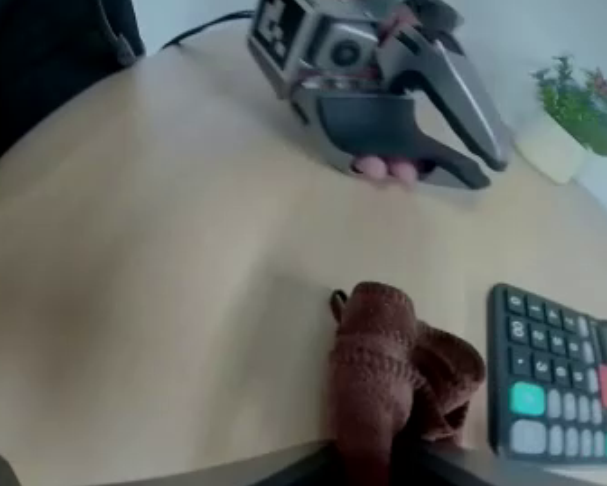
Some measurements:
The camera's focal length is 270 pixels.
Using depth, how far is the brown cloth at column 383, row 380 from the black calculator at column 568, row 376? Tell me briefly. The distance is about 5.2 in.
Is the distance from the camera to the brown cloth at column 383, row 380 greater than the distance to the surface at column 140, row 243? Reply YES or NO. NO.
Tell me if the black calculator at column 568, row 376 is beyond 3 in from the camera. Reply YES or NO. YES.
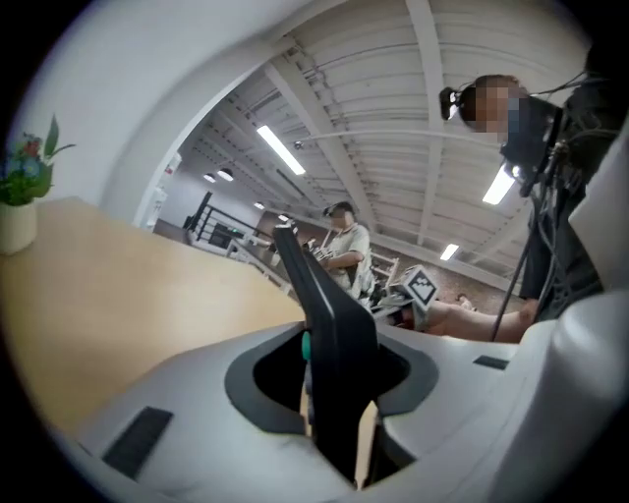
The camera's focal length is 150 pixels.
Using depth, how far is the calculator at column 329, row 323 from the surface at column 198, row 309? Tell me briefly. The distance is about 14.4 in.
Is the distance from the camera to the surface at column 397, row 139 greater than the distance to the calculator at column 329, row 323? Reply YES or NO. YES.
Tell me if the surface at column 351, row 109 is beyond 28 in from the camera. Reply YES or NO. YES.
